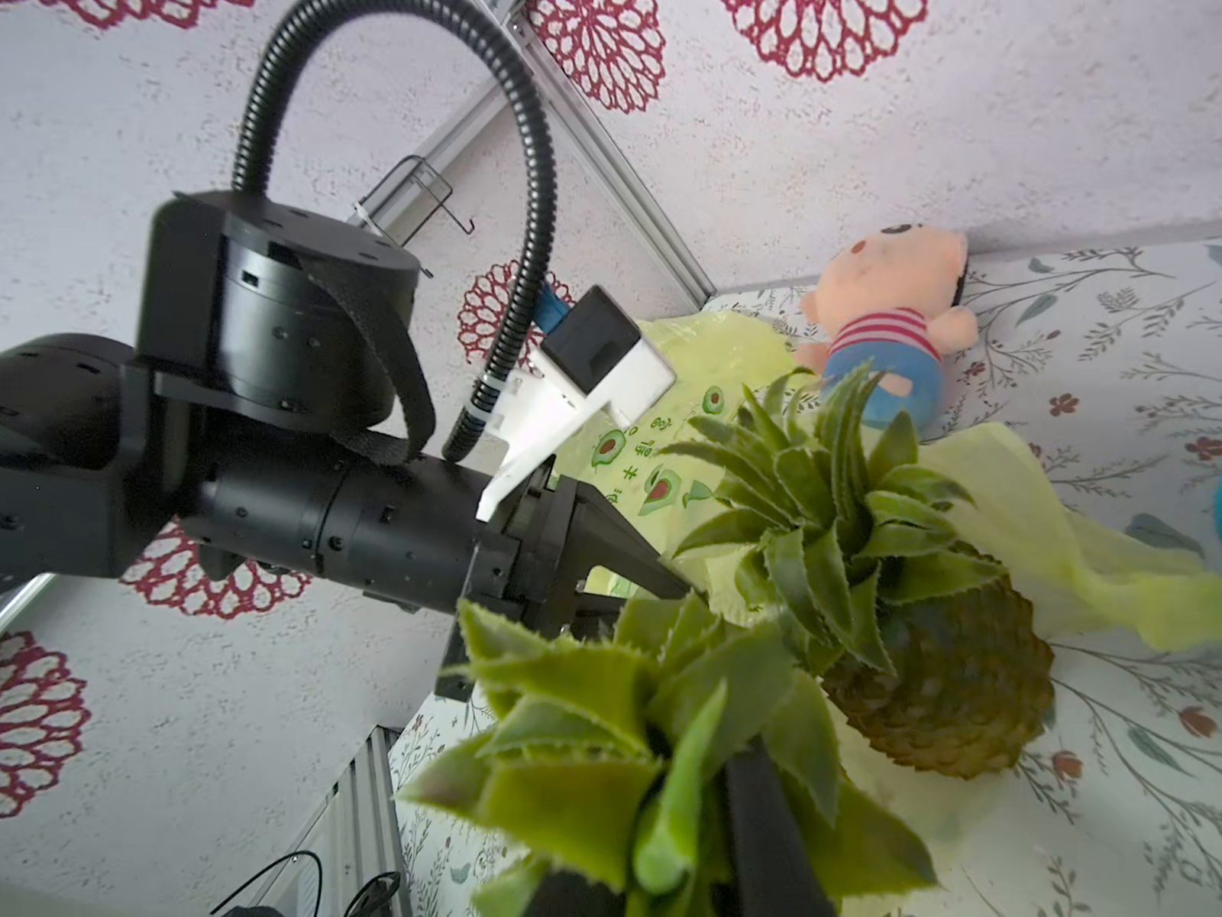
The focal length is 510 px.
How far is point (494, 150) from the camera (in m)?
0.644
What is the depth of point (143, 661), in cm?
53.4
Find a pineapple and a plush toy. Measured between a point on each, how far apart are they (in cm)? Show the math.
Pineapple: at (906, 619), depth ≈ 18.1 cm
Plush toy: at (880, 303), depth ≈ 38.7 cm
Offset in the image plane ≈ 17.4 cm
Depth offset = 38.7 - 18.1 = 20.6 cm
Distance = sqrt(offset in the image plane^2 + depth offset^2) = sqrt(17.4^2 + 20.6^2) = 27.0 cm
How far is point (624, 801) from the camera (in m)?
0.065
